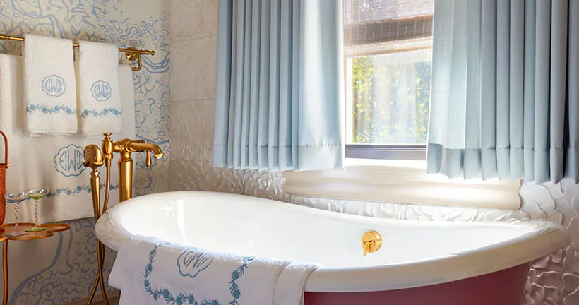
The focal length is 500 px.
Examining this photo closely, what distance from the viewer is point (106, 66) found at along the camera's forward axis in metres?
2.31

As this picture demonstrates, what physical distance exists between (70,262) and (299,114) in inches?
50.9

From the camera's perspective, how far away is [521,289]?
1.33 meters

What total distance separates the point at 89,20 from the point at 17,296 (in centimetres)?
128

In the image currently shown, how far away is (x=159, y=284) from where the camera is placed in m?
1.25

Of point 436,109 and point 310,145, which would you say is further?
point 310,145

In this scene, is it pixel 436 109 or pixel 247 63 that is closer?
pixel 436 109

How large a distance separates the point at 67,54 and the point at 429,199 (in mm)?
1622

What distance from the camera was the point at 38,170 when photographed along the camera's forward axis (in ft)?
7.00

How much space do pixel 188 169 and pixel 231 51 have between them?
714 millimetres

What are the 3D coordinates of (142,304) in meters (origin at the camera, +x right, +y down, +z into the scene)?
(-0.38, 0.39, 1.30)

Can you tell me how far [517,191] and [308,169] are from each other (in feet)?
2.63

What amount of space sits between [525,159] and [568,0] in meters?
0.49

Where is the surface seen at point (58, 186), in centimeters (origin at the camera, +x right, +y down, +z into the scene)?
(-101, 15, 222)

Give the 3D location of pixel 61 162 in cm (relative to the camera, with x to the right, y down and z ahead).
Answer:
(-100, 4, 222)

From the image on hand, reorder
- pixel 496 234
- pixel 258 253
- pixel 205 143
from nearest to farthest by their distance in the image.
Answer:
pixel 496 234 → pixel 258 253 → pixel 205 143

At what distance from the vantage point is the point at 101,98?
2276 mm

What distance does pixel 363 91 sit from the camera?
214 centimetres

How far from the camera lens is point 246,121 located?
223cm

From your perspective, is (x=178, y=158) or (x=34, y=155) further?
(x=178, y=158)

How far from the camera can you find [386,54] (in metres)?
2.05

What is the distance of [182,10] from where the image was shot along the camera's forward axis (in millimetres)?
2684

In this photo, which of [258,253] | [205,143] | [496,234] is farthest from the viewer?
[205,143]
